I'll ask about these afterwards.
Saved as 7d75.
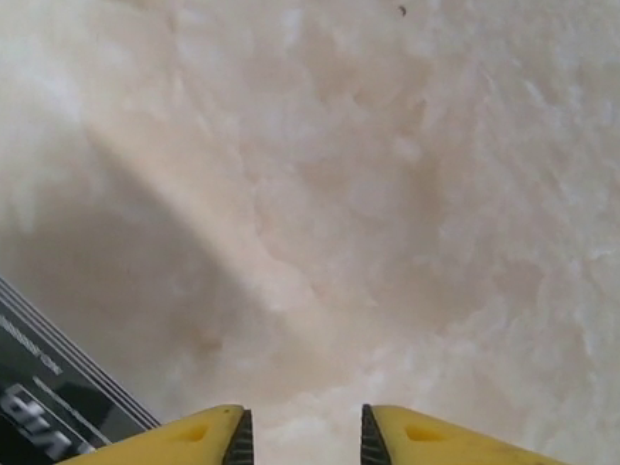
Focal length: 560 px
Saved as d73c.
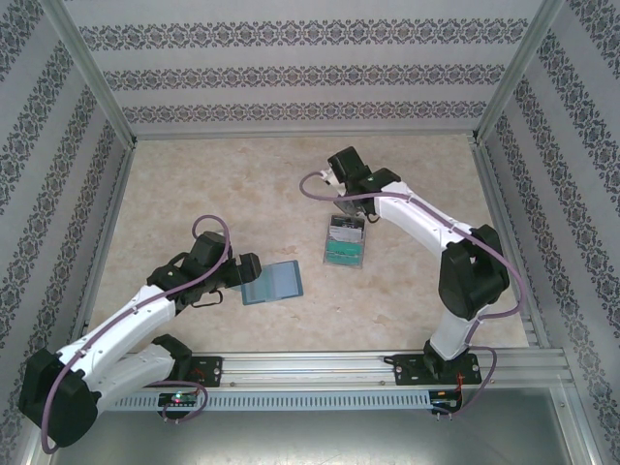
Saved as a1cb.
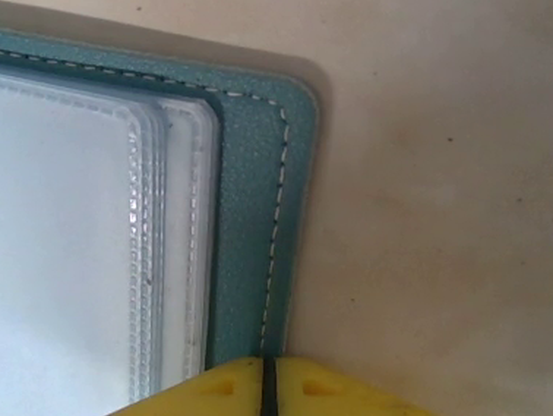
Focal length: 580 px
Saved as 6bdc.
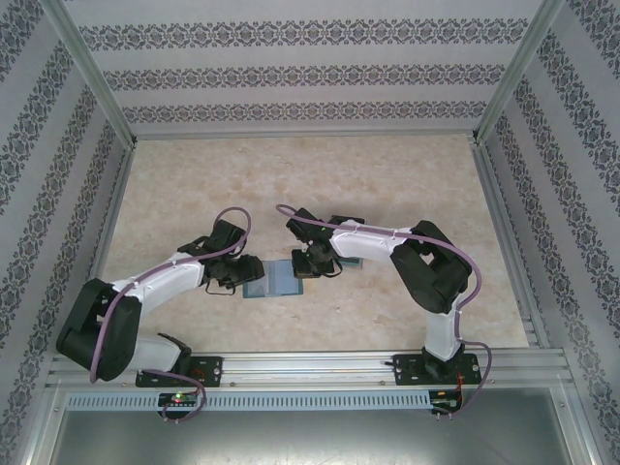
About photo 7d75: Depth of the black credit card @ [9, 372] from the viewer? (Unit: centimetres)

14.6 cm

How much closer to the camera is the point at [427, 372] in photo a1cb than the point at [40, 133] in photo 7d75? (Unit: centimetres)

10.9 cm

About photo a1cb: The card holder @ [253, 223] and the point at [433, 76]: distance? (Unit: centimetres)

3.1 cm

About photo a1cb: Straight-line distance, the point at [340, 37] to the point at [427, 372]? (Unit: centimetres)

5.1 cm

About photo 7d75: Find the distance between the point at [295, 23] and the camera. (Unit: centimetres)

24.0 cm

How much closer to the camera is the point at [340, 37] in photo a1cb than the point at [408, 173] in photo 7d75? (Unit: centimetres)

20.1 cm

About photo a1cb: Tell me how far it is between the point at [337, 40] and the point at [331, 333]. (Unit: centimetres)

4.4 cm

